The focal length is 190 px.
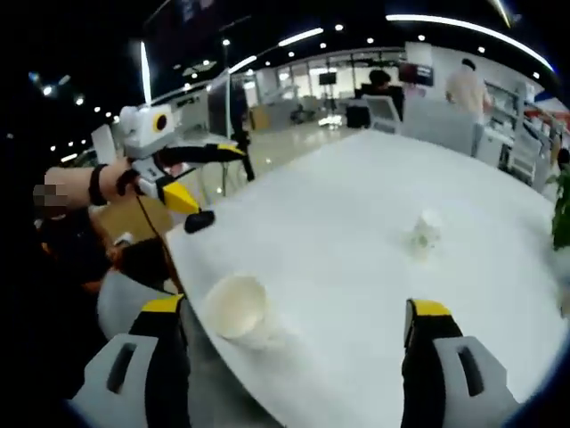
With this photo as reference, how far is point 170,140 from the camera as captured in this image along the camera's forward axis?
0.22 meters

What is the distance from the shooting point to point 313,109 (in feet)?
15.36

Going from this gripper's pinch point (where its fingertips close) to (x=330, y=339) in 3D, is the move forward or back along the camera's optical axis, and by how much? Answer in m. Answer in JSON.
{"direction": "forward", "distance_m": 0.089}

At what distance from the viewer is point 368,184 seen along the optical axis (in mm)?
516

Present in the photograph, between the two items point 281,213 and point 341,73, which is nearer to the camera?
point 281,213

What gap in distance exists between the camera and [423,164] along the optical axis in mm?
587

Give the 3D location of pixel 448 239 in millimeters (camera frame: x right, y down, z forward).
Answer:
(328, 48, 304)

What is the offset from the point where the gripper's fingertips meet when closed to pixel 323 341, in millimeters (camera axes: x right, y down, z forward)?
(28, 114, 89)

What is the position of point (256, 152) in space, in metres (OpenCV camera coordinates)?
(-0.787, -1.304, 3.632)

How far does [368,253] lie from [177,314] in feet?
1.04

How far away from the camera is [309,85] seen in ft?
14.84

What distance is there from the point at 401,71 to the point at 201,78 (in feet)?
17.24

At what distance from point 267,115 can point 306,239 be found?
5080mm

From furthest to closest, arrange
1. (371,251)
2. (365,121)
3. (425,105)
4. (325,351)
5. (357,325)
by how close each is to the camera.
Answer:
(365,121) > (425,105) > (371,251) > (357,325) > (325,351)

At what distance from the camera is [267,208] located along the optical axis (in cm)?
49.4

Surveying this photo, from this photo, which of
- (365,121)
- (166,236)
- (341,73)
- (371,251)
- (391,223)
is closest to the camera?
(371,251)

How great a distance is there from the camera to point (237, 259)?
365mm

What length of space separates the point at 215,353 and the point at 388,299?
0.914 feet

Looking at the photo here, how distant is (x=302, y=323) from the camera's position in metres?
0.24

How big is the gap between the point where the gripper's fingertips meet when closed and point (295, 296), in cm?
17.1

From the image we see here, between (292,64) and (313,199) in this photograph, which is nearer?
(313,199)

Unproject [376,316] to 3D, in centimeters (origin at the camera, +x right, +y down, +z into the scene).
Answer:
(11.8, 14.5, 22.9)

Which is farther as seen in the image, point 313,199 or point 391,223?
point 313,199

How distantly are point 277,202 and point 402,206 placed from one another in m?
0.33

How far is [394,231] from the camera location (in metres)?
0.36

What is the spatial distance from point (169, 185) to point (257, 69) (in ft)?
20.42

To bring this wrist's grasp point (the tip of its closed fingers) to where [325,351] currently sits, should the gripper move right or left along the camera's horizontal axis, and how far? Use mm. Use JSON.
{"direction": "right", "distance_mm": 30}
